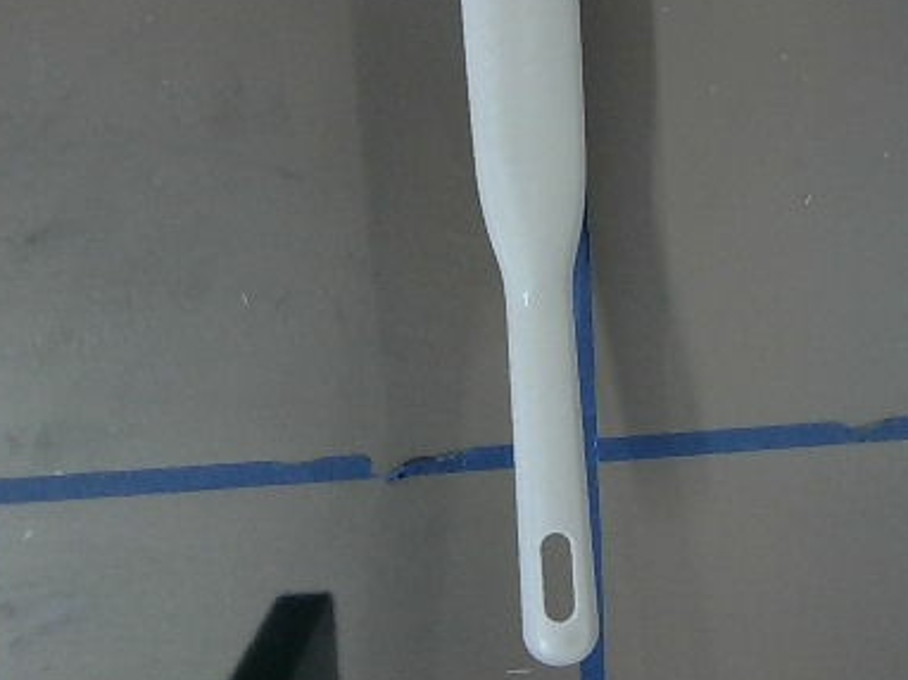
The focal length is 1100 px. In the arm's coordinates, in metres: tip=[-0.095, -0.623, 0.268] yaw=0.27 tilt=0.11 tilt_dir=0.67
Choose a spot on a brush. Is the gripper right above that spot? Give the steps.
Brush: pixel (533, 236)
Going straight down, the gripper lands at: (559, 357)
Offset right in the picture ≈ -0.008 m
Offset up in the picture ≈ 0.041 m
Picture right, in the arm's axes = (cos(yaw), sin(yaw)) = (cos(0.27), sin(0.27)) = (0.964, 0.267)
Picture up, in the arm's axes = (-sin(yaw), cos(yaw)) = (-0.267, 0.964)
Move = offset right · picture right + offset up · picture up = -0.008 · (0.964, 0.267) + 0.041 · (-0.267, 0.964) = (-0.019, 0.037) m
New position = tip + move = (-0.095, -0.623) + (-0.019, 0.037) = (-0.114, -0.586) m
Distance to move = √((-0.019)² + 0.037²) = 0.042 m
Lined up (within 0.02 m)? 0.042 ≥ 0.02, so no
